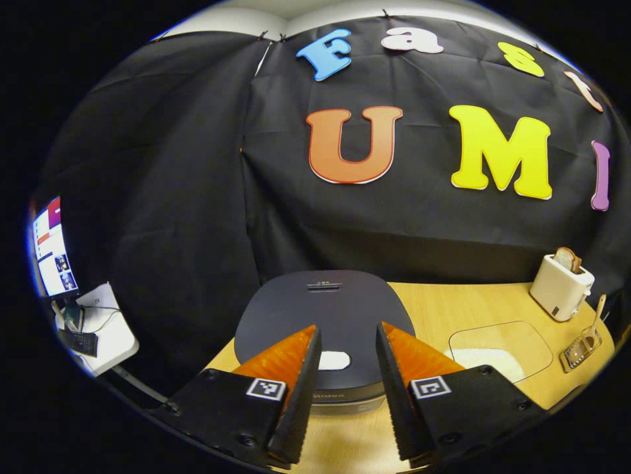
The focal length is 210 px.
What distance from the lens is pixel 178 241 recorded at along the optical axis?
65.4cm

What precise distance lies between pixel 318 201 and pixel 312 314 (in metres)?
0.478

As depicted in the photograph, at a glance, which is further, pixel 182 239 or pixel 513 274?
pixel 182 239

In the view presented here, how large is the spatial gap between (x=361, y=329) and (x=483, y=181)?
0.533m

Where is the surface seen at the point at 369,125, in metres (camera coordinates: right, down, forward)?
(0.149, -0.393, 0.543)

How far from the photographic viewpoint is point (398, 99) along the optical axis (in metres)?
0.470

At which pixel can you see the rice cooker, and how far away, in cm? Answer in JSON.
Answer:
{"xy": [325, 322], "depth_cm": 22.9}

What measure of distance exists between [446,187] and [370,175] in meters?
0.227

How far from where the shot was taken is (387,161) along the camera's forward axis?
54.2 cm

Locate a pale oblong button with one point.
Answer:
(334, 360)

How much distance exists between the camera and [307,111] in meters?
0.636

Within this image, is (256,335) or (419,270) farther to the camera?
(419,270)

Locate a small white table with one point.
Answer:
(106, 325)

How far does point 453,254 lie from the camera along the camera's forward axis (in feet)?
1.711

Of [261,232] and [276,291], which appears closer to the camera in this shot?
[276,291]

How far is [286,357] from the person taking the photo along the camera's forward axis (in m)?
0.096

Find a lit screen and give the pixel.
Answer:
(52, 246)

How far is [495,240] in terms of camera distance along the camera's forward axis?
43.6 cm

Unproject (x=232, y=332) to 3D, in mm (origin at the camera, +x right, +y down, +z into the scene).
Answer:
(-426, 514, 859)

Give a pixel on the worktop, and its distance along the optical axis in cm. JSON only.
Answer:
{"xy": [452, 309], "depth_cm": 43.6}

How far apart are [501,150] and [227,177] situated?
3.019 feet

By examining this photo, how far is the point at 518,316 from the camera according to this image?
0.310 meters
